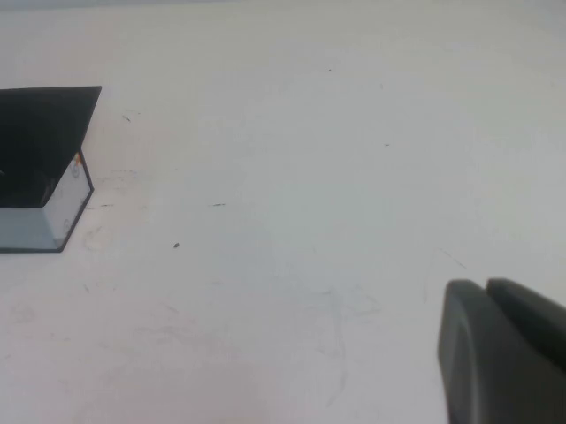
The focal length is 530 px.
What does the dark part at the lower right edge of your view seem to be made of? Dark plastic or rubber
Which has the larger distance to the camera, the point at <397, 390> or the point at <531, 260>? Farther: the point at <531, 260>
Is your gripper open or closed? I can't tell, because only a dark part at the lower right edge is in view.
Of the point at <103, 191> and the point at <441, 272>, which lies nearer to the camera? The nearer one is the point at <441, 272>.
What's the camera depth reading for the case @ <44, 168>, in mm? I'd estimate 350 millimeters.
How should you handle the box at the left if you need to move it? Grip its sides gently and keep it level
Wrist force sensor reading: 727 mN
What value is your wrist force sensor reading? 727 mN
